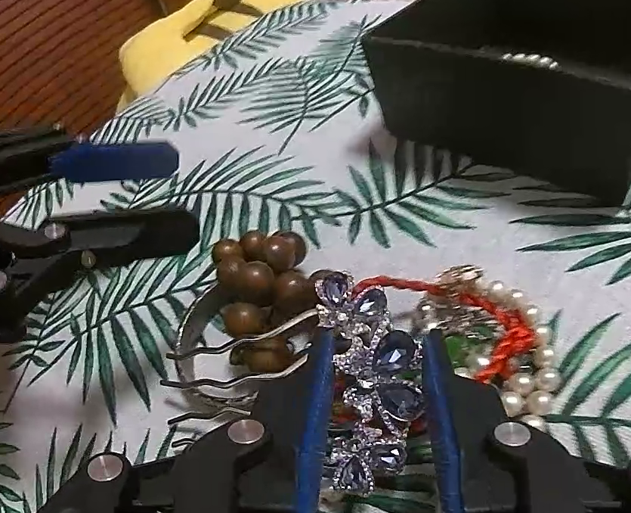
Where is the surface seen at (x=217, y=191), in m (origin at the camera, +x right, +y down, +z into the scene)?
(-0.054, -0.035, 0.249)

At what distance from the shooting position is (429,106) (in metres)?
0.196

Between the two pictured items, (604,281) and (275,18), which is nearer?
(604,281)

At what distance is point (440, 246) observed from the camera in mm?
177

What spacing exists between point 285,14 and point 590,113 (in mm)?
373

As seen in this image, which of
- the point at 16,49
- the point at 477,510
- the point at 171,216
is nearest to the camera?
the point at 477,510

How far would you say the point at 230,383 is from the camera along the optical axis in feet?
0.539

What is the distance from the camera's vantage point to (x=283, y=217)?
21.7 centimetres

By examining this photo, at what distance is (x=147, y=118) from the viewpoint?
357mm

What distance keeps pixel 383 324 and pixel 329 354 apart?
2.3 centimetres

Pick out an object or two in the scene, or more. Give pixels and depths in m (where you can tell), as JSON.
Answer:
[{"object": "open black box", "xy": [518, 127], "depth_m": 0.168}, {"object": "red cord", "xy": [501, 354]}, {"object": "blue-stone hair comb", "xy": [388, 354], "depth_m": 0.123}, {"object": "yellow plush toy", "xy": [206, 20], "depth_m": 0.682}, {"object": "wooden bead bracelet", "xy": [252, 278]}]

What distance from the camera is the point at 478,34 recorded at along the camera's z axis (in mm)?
253

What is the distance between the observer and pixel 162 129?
33.1 centimetres

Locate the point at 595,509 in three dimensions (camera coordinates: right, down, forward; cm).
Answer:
(4.5, 4.4, 6.0)

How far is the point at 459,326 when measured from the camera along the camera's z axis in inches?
5.53

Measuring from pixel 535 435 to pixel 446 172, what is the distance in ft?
0.487

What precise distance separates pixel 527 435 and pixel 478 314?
71mm

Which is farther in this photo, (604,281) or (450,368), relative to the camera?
(604,281)
